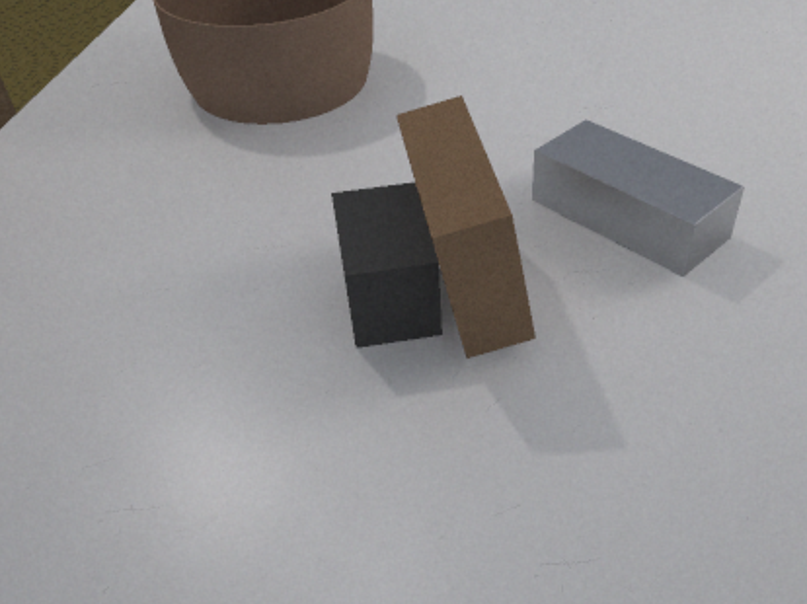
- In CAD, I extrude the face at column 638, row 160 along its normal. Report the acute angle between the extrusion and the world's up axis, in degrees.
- 0 degrees
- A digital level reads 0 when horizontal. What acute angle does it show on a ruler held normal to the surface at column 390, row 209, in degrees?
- 90 degrees
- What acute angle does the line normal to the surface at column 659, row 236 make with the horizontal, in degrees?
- 0 degrees
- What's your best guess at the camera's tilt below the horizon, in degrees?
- 41 degrees
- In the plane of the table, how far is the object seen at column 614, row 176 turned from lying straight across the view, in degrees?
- 47 degrees
